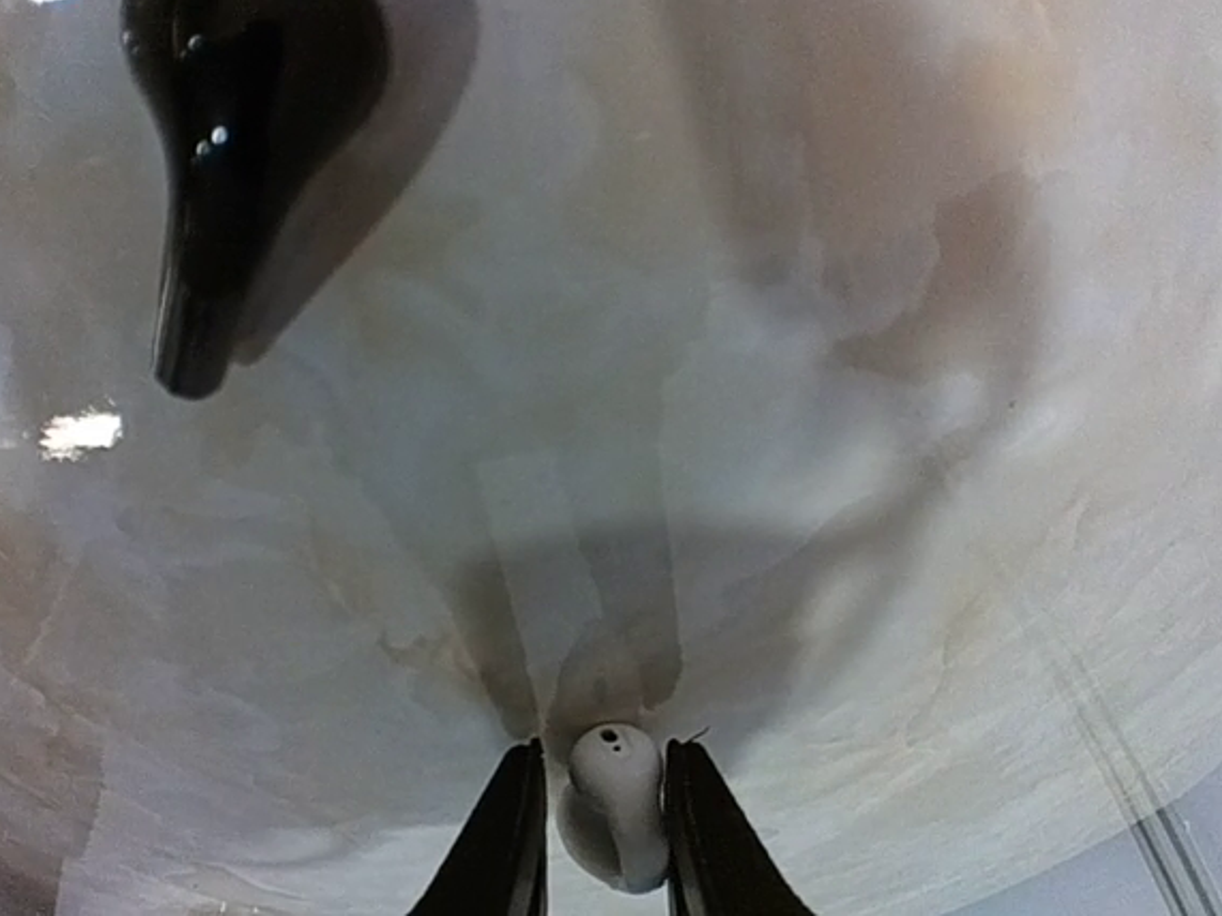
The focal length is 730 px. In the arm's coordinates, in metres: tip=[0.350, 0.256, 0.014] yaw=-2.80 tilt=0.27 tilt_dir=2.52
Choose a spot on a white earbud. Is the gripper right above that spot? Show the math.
White earbud: pixel (615, 760)
Spot straight below the gripper: (604, 776)
Gap right in the picture ~ 0.001 m
Gap up in the picture ~ 0.010 m
Picture right, in the arm's axes = (cos(yaw), sin(yaw)) = (cos(-2.80), sin(-2.80)) = (-0.942, -0.335)
Picture up, in the arm's axes = (-sin(yaw), cos(yaw)) = (0.335, -0.942)
Move = gap right * picture right + gap up * picture up = 0.001 * (-0.942, -0.335) + 0.010 * (0.335, -0.942) = (0.002, -0.010) m
Target = tip + move = (0.350, 0.256) + (0.002, -0.010) = (0.352, 0.246) m
Distance to move = sqrt(0.002**2 + (-0.010)**2) = 0.010 m
Lined up (within 0.02 m)? 0.010 < 0.02, so yes
